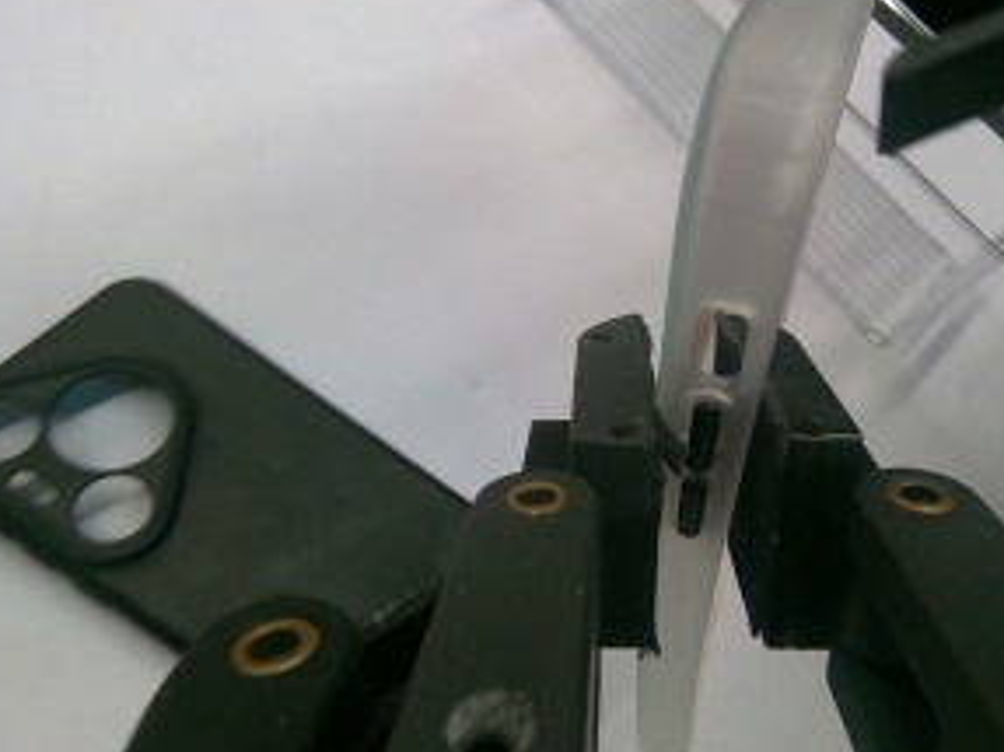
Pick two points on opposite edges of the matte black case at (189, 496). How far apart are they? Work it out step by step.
Actual size ≈ 7.5 cm
Edge pixels: (112, 606), (278, 372)
Size in the image = √((278 − 112)² + (606 − 372)²) = 287 px
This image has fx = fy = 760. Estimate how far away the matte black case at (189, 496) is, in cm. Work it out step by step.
Depth = focal length × actual size ÷ size in the image = 760 × 7.5 ÷ 287 = 19.9 cm
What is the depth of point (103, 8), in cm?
27.8
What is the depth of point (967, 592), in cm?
6.0
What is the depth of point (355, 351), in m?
0.253
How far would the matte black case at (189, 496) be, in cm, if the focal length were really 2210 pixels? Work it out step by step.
Depth = focal length × actual size ÷ size in the image = 2210 × 7.5 ÷ 287 = 57.8 cm
